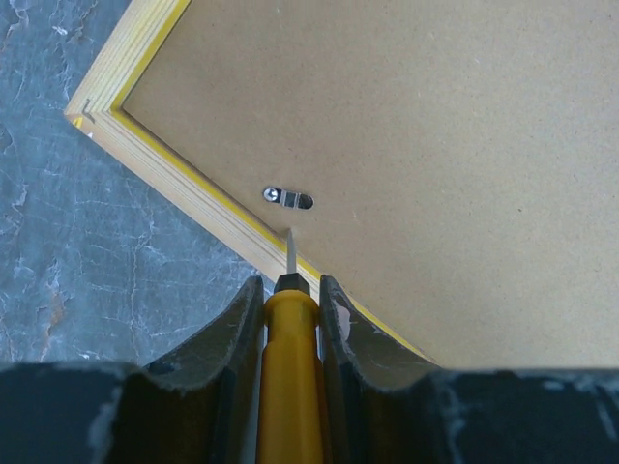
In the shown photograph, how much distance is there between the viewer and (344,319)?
102mm

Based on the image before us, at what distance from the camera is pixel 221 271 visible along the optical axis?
221 millimetres

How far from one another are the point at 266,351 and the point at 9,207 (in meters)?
0.18

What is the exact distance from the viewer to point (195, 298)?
0.743 ft

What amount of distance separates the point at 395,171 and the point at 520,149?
2.15 inches

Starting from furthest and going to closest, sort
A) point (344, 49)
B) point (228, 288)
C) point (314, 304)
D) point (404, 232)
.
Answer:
1. point (228, 288)
2. point (404, 232)
3. point (344, 49)
4. point (314, 304)

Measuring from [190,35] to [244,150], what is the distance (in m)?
0.05

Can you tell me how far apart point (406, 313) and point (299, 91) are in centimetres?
12.1

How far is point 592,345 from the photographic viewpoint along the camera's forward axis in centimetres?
21.7

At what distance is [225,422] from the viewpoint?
2.69 inches

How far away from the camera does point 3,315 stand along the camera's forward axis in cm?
23.5

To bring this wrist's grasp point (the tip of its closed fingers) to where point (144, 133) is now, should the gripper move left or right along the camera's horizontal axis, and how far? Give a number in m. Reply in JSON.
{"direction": "left", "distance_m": 0.068}

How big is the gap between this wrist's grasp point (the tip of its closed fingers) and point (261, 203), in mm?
61

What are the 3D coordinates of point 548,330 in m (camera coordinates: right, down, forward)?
(0.122, 0.050, 0.215)

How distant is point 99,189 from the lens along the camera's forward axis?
207 millimetres

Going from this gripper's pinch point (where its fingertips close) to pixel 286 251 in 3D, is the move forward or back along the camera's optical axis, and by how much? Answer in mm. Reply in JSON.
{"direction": "forward", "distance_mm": 48}

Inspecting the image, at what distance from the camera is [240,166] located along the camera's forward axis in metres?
0.19

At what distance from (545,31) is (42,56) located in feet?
0.71

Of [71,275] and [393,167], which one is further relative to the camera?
[71,275]

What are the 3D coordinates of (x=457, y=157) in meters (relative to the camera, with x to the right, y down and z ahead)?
(0.065, -0.033, 0.186)

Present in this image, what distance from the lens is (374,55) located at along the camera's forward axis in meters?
0.17

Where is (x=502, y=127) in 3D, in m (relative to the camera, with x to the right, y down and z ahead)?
(0.083, -0.045, 0.181)

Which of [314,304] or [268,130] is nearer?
[314,304]

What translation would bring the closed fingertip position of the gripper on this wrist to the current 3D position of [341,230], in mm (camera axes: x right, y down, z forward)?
(22, -20, 52)

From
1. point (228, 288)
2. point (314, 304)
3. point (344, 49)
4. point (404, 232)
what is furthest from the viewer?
point (228, 288)

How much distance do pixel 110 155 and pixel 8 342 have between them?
0.452 ft
